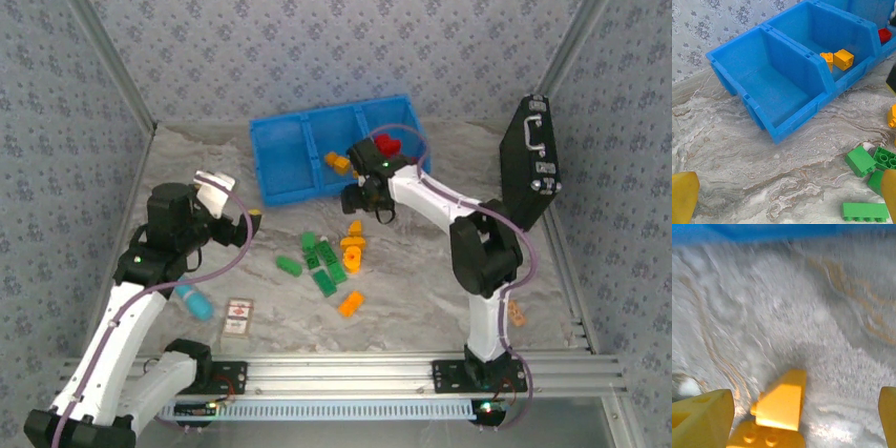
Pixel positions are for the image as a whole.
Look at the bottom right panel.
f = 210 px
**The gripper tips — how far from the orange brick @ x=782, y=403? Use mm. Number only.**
53

